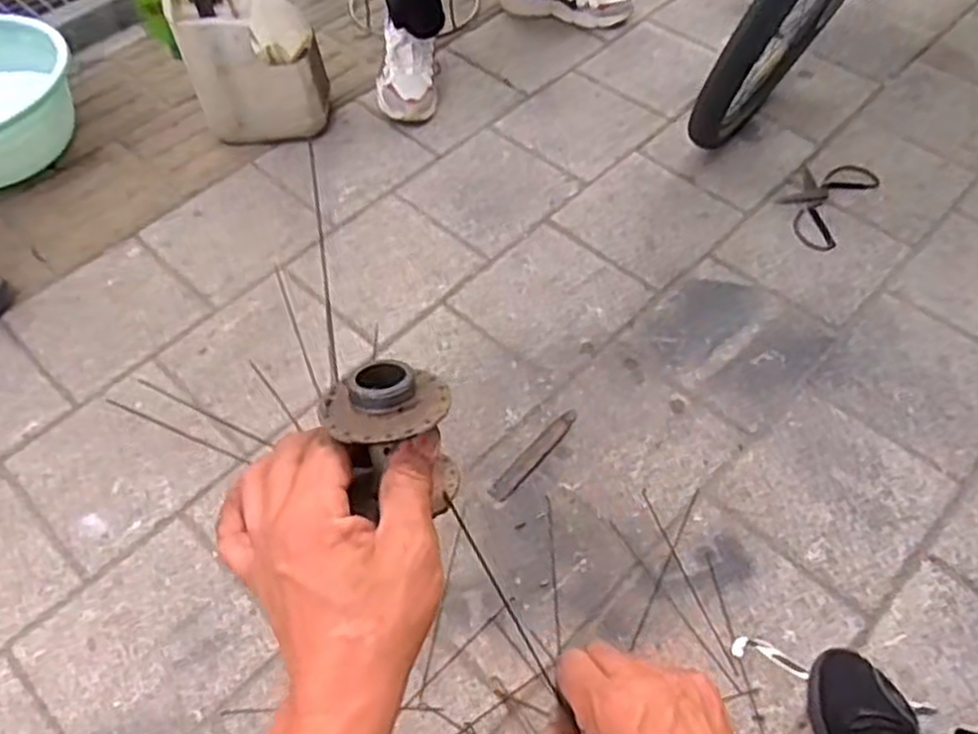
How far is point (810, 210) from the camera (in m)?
1.391
